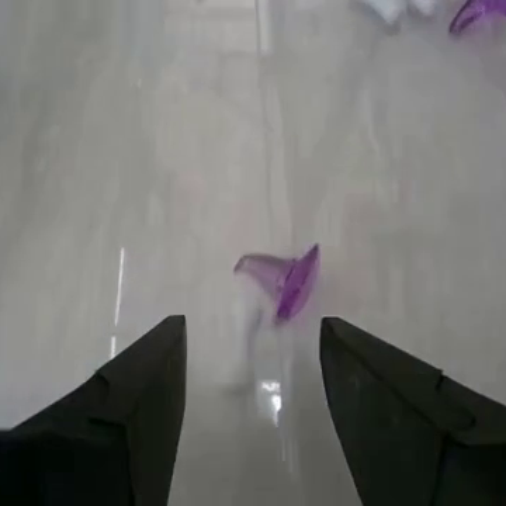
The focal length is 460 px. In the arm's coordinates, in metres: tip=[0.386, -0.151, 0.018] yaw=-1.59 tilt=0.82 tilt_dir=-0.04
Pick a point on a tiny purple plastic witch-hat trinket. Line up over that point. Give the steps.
Tiny purple plastic witch-hat trinket: at (283, 281)
Spot straight below the gripper: (248, 356)
Error right in the image ≈ 0.011 m
Error up in the image ≈ 0.022 m
Image right, in the arm's axes = (cos(yaw), sin(yaw)) = (cos(-1.59), sin(-1.59)) = (-0.019, -1.000)
Image up, in the arm's axes = (-sin(yaw), cos(yaw)) = (1.000, -0.019)
Move = error right · image right + error up · image up = 0.011 · (-0.019, -1.000) + 0.022 · (1.000, -0.019) = (0.022, -0.011) m
New position = tip + move = (0.386, -0.151) + (0.022, -0.011) = (0.408, -0.162) m
Distance to move = √(0.022² + (-0.011)²) = 0.025 m
Lined up before the move (within 0.02 m)? 0.025 ≥ 0.02, so no
